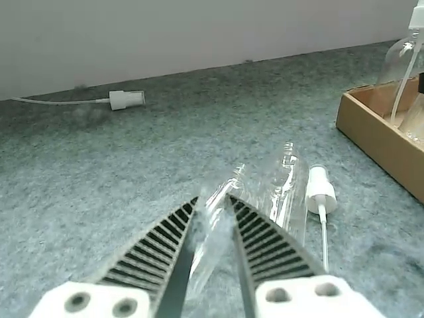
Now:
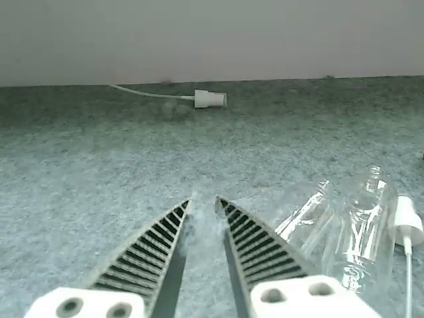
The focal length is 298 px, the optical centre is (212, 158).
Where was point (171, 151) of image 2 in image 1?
[88, 160]
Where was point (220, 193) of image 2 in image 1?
[140, 195]
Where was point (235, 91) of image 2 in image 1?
[155, 87]
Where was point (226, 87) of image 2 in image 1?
[145, 84]
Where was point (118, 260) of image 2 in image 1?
on the gripper
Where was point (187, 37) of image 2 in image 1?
[93, 37]
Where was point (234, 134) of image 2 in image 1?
[155, 132]
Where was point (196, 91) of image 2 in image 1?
[111, 93]
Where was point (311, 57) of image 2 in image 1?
[226, 43]
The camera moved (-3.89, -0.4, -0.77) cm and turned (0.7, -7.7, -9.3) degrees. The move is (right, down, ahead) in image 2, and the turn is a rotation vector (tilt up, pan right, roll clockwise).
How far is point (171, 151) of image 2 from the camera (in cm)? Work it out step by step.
In image 1: (88, 160)
Lens distortion: small
Without the rotation = (88, 160) rotated by (-0.7, 7.7, 9.3) degrees = (134, 147)
Disparity in x = 134 − 171 = -37 px
Pixels from centre = 134 − 212 = -78 px
Depth = (focal length × move right − pixels from centre × move ahead) ÷ disparity = (298 × (-3.89) − (-78) × (-0.77)) ÷ (-37) = (-1159.22 − 60.06) ÷ (-37) = -1219.28 ÷ (-37) = 33.0 cm
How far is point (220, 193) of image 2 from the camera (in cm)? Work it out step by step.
In image 1: (140, 195)
Lens distortion: small
Without the rotation = (140, 195) rotated by (-0.7, 7.7, 9.3) degrees = (176, 189)
Disparity in x = 176 − 220 = -44 px
Pixels from centre = 176 − 212 = -36 px
Depth = (focal length × move right − pixels from centre × move ahead) ÷ disparity = (298 × (-3.89) − (-36) × (-0.77)) ÷ (-44) = (-1159.22 − 27.72) ÷ (-44) = -1186.94 ÷ (-44) = 27.0 cm
